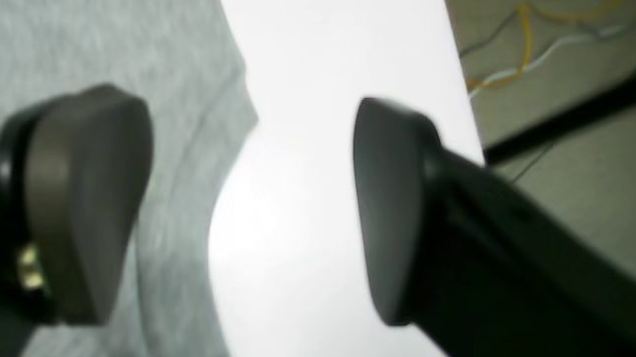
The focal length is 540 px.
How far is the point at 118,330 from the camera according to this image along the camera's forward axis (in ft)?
0.658

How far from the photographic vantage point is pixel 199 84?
228 mm

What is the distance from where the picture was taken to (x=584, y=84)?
4.161 ft

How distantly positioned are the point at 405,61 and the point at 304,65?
0.152ft

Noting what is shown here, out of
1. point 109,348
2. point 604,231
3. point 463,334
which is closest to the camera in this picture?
point 463,334

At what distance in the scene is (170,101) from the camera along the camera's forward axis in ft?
0.733

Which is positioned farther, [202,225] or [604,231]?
[604,231]

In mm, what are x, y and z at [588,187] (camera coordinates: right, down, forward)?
(542, 17, 1199)

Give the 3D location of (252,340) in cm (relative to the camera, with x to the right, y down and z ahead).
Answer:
(-2.7, 6.3, 21.3)

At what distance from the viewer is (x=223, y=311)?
21.2 centimetres

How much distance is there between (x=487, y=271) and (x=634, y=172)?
131.4cm

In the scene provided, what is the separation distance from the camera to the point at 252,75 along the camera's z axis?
0.234 metres

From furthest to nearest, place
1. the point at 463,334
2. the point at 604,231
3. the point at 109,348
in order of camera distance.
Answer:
the point at 604,231 → the point at 109,348 → the point at 463,334

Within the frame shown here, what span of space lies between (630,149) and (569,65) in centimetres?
21.6

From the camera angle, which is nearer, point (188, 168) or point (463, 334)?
point (463, 334)

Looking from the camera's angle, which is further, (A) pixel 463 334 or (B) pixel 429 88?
(B) pixel 429 88

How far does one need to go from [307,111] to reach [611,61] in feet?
4.131

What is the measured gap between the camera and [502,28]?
4.110 ft

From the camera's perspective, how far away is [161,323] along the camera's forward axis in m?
0.205

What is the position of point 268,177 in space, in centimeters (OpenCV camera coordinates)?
(-2.1, 0.0, 22.7)

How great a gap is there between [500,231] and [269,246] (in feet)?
0.508

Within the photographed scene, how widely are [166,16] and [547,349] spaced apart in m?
0.208

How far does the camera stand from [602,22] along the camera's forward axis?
1310 millimetres
